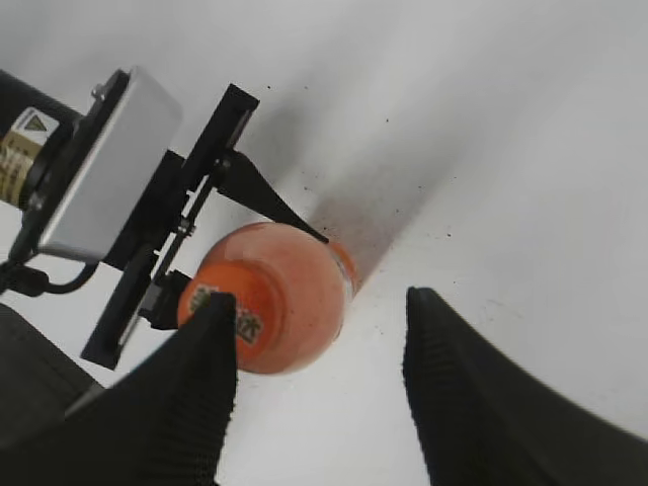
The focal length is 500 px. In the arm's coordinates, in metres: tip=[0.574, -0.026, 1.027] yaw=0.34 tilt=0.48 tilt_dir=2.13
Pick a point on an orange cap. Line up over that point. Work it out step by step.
Orange cap: at (228, 280)
Where the gripper would land: (353, 272)
Offset right in the picture ≈ -0.028 m
Offset up in the picture ≈ 0.010 m
Picture right, in the arm's axes = (cos(yaw), sin(yaw)) = (cos(0.34), sin(0.34)) = (0.943, 0.333)
Picture up, in the arm's axes = (-sin(yaw), cos(yaw)) = (-0.333, 0.943)
Move = offset right * picture right + offset up * picture up = -0.028 * (0.943, 0.333) + 0.010 * (-0.333, 0.943) = (-0.030, 0.000) m
New position = tip + move = (0.574, -0.026) + (-0.030, 0.000) = (0.544, -0.026) m
Distance to move = sqrt((-0.030)^2 + 0.000^2) = 0.030 m
Already lined up (within 0.02 m)? 0.030 >= 0.02, so no
